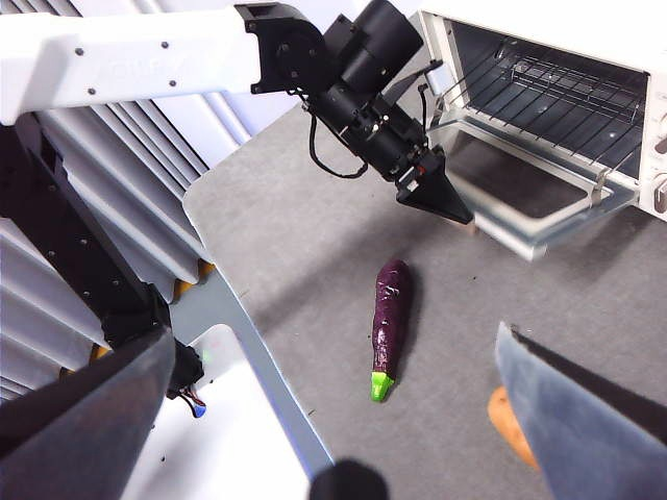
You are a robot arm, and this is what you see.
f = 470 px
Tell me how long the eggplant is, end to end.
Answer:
161 millimetres
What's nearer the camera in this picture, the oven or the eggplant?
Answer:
The eggplant
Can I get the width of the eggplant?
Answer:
42 millimetres
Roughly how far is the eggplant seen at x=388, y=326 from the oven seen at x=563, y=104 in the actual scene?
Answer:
376 millimetres
